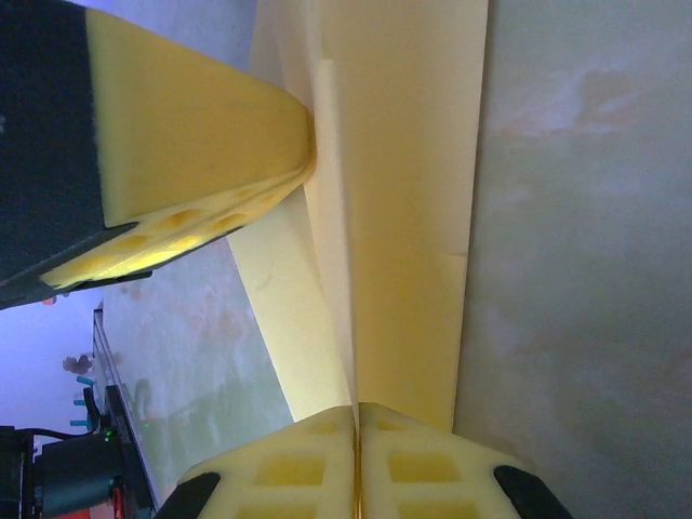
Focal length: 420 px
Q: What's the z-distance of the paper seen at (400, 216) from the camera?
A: 87 millimeters
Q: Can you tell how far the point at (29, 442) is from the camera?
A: 362 millimeters
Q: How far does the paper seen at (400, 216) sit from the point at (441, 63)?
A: 31 millimeters
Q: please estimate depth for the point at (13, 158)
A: 70 millimeters
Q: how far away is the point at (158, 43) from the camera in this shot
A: 70 millimeters
